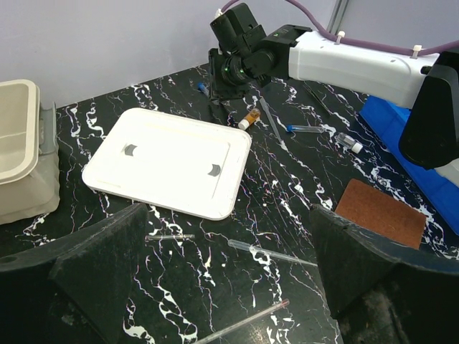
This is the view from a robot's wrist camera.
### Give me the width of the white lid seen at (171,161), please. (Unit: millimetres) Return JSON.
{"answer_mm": 291}

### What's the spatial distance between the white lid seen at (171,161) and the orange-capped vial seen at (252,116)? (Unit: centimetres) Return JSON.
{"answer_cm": 21.7}

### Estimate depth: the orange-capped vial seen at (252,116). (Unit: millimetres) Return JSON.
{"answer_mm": 644}

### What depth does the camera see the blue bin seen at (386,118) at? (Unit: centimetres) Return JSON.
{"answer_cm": 60.1}

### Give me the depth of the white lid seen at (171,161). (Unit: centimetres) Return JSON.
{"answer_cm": 56.5}

